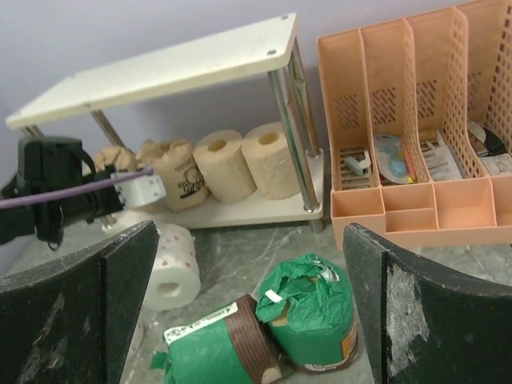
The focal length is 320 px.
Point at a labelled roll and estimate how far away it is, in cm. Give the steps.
Pixel: (174, 283)
Edges: (169, 309), (184, 229)
Size in the image = √((184 - 169)² + (309 - 229)²) = 81 px
Physical size ≈ 14.7 cm
Distance from the camera = focal length · physical size / size in the image = 320 · 14.7 / 81 = 58.1 cm
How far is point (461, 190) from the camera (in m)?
0.507
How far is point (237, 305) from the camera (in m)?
0.423
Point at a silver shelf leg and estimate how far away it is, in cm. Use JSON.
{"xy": [280, 78], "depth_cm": 41.3}
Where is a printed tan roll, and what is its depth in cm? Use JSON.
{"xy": [219, 158], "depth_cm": 59.5}
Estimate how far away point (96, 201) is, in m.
0.473
